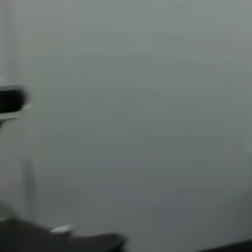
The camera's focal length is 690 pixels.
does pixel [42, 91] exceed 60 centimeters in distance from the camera Yes
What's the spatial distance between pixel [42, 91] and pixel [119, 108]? ~9.1 centimeters
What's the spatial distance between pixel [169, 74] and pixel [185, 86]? ~2.5 centimeters
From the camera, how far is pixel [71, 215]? ~80.0 centimeters
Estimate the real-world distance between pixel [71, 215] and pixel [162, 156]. ~12.6 centimeters
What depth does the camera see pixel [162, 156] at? ~81.5 centimeters
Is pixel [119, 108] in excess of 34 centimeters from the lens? Yes
